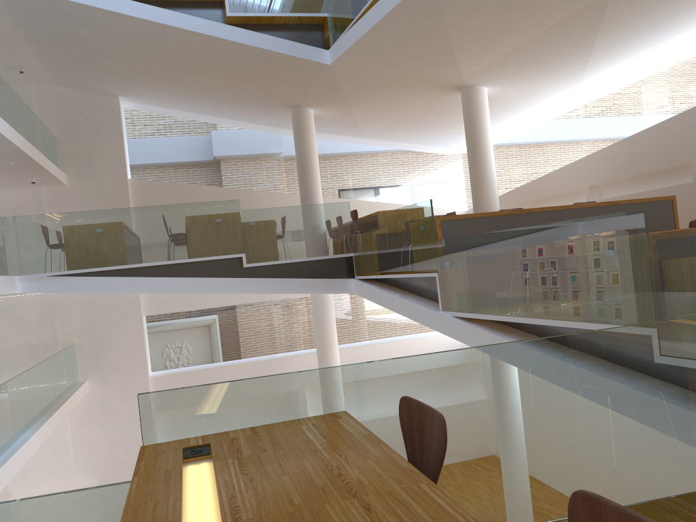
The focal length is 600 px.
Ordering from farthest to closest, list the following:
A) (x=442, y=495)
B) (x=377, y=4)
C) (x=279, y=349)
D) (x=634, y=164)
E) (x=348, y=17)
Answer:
(x=279, y=349), (x=634, y=164), (x=348, y=17), (x=377, y=4), (x=442, y=495)

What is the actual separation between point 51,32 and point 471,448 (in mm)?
9470

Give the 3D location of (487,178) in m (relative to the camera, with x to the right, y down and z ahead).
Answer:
(2.27, -1.34, 9.81)

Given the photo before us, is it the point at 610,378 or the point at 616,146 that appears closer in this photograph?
the point at 610,378

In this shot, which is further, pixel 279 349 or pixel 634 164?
pixel 279 349

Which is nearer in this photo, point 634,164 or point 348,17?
point 348,17

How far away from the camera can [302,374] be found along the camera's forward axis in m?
2.35

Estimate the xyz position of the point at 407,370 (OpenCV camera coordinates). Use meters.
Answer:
(0.24, 0.44, 2.43)

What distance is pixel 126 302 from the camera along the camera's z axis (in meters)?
12.2

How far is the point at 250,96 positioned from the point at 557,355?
9.67m

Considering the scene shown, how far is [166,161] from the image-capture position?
505 inches

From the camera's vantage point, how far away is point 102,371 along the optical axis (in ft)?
39.4

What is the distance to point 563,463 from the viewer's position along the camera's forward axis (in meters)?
2.54

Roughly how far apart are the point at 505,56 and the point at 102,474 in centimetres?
1062

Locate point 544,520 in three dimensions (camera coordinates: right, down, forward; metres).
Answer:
(0.82, 1.08, 2.52)

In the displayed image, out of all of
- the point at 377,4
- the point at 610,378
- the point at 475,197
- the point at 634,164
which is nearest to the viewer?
the point at 610,378

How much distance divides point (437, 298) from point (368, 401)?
4.80 meters

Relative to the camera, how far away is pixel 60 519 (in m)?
2.18

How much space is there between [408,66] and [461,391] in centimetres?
733

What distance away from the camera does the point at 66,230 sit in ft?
26.0

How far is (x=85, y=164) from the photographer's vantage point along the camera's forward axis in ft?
39.6

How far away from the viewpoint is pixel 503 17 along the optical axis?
7.05 metres

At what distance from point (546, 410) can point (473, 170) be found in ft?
25.5
